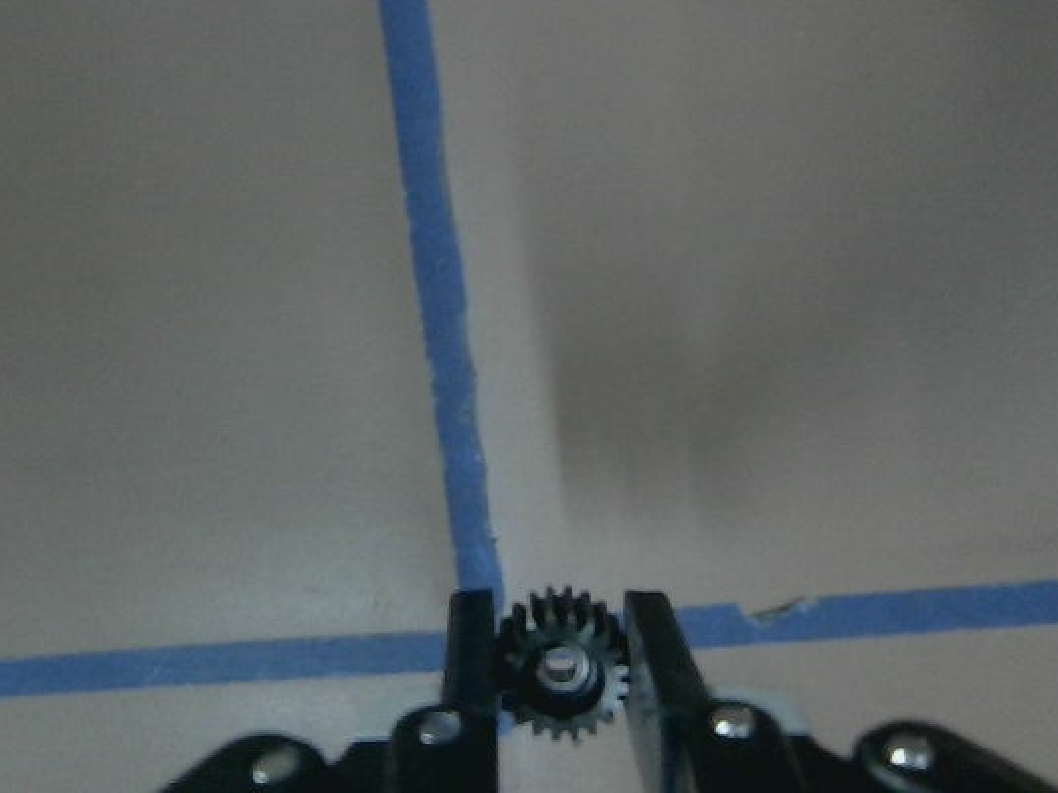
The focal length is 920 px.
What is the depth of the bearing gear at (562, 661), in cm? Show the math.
Real span ≈ 2.3 cm
Edges: (558, 593), (568, 731)
Apparent span = sqrt((568 - 558)^2 + (731 - 593)^2) = 138 px
Distance from the camera = focal length * real span / apparent span = 920 * 2.3 / 138 = 15.3 cm
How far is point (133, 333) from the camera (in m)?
0.20
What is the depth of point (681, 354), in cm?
19.1
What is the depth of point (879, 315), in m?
0.19
